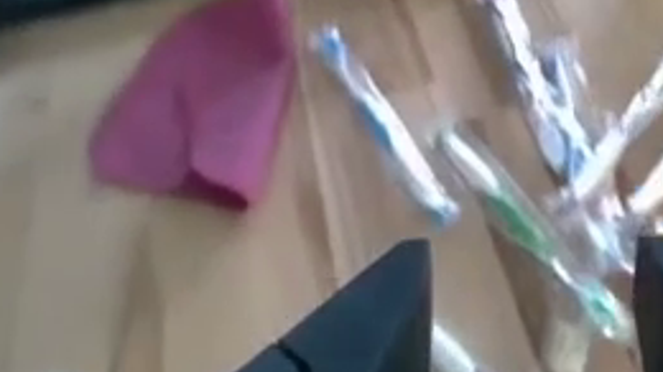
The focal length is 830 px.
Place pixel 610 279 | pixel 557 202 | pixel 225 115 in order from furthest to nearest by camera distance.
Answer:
pixel 225 115 > pixel 557 202 > pixel 610 279

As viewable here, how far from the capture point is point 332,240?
47.6 centimetres

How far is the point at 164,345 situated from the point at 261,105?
16.4 centimetres

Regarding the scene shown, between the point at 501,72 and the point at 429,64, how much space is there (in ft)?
0.163

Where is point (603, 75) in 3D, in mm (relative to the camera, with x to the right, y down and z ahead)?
(177, -72, 515)

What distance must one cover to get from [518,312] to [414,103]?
170mm

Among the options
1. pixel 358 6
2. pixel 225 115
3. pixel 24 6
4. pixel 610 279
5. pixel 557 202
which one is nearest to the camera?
pixel 610 279

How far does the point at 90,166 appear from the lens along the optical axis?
1.824 ft

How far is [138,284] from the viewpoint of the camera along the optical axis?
1.594ft

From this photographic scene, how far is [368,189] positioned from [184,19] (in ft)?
0.732

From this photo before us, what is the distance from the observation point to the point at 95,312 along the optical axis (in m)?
0.479

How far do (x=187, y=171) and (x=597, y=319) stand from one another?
25.6 cm

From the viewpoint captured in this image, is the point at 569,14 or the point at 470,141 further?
the point at 569,14

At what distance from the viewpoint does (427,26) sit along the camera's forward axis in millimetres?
581

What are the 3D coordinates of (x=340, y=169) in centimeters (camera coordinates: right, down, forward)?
(0.7, -1.1, 51.0)

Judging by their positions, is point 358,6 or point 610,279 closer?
point 610,279

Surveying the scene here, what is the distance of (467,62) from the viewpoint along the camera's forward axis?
549 mm

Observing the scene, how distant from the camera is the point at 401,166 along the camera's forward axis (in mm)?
490

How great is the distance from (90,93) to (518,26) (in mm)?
301

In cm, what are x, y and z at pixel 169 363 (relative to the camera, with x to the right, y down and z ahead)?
(-8.0, 8.9, 44.8)

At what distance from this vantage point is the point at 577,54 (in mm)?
532

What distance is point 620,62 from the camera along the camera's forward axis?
1.701ft

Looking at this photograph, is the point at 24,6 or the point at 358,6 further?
the point at 24,6
